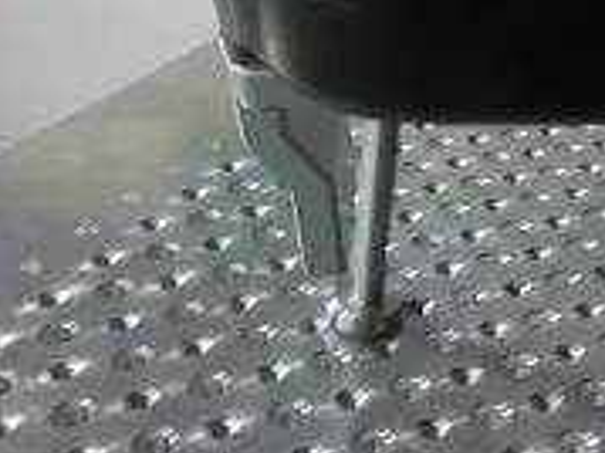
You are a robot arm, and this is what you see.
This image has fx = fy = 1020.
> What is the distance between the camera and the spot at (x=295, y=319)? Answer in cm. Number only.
25.7
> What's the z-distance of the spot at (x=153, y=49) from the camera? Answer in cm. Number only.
154.3
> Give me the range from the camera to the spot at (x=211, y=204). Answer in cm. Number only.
30.4
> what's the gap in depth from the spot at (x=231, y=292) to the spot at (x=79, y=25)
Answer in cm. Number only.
132.0
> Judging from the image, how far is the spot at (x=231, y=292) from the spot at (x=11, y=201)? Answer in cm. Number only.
7.7
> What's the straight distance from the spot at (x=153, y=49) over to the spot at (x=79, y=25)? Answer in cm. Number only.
12.8
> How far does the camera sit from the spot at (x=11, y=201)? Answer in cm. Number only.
30.3
